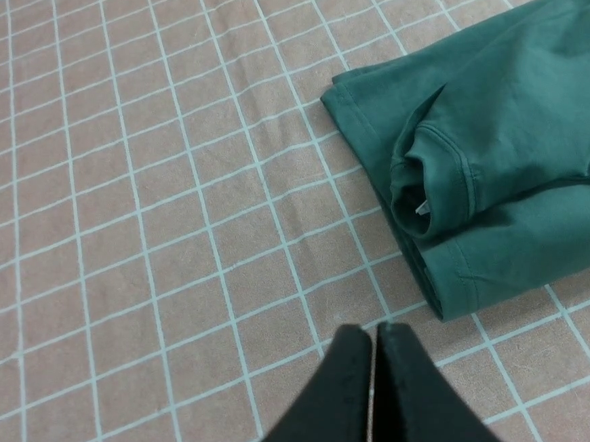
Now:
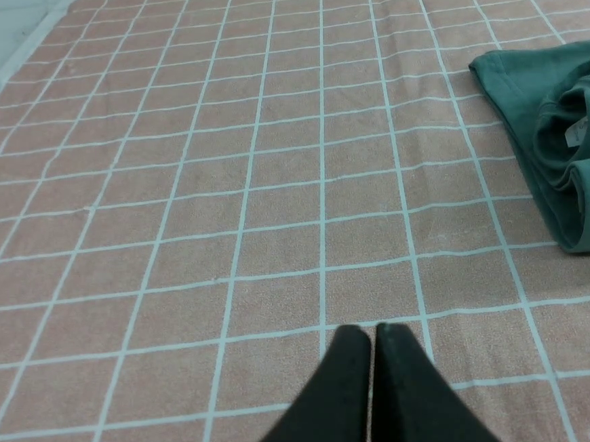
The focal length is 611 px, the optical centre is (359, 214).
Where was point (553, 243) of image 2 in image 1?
[425, 303]
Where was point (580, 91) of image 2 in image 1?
[419, 161]
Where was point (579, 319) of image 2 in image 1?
[455, 379]
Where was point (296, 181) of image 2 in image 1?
[197, 278]
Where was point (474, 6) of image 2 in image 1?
[309, 0]
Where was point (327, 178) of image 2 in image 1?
[224, 268]
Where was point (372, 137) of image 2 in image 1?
[253, 209]
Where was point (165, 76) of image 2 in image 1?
[26, 161]
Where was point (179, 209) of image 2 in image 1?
[99, 336]
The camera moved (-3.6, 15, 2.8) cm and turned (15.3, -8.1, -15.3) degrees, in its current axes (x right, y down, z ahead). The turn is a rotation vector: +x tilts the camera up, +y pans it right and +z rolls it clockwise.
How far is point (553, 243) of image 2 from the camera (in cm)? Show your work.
In image 1: (425, 303)
Lens distortion: small
With the camera's turn undone = (425, 303) rotated by (-15.3, 8.1, 15.3) degrees = (471, 512)
Parallax in y = 512 − 243 = 269 px
Pixels from centre = 512 − 214 = 298 px
Depth = (focal length × move down − pixels from centre × move ahead) ÷ parallax = (611 × 15 − 298 × 2.8) ÷ 269 = (9165 − 834.4) ÷ 269 = 8330.6 ÷ 269 = 31.0 cm
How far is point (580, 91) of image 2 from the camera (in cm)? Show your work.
In image 1: (419, 161)
Lens distortion: small
With the camera's turn undone = (419, 161) rotated by (-15.3, 8.1, 15.3) degrees = (499, 355)
Parallax in y = 355 − 91 = 264 px
Pixels from centre = 355 − 214 = 141 px
Depth = (focal length × move down − pixels from centre × move ahead) ÷ parallax = (611 × 15 − 141 × 2.8) ÷ 264 = (9165 − 394.8) ÷ 264 = 8770.2 ÷ 264 = 33.2 cm
